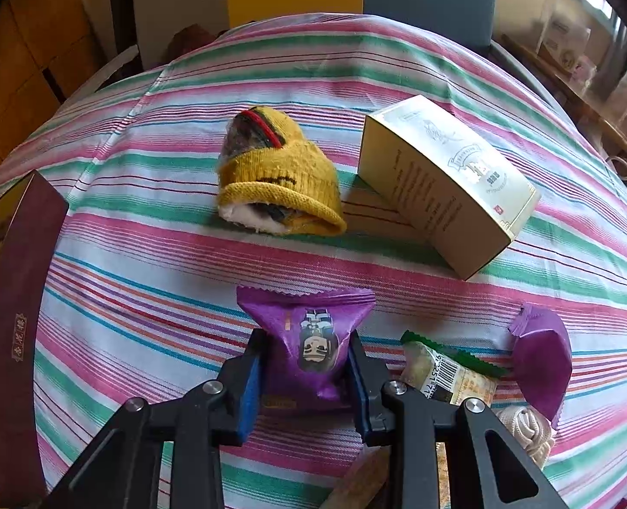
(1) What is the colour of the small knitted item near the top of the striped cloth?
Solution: The small knitted item is mainly mustard yellow.
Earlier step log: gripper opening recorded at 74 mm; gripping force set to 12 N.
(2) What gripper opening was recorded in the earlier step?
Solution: The recorded gripper opening was 74 mm.
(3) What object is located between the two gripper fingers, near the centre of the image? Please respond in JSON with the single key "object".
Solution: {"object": "wrapped snack packet"}
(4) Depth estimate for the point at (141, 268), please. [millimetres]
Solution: 135
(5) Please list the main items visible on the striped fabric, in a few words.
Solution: Knitted item, cardboard boxes, wrapped snack packets, coiled cord
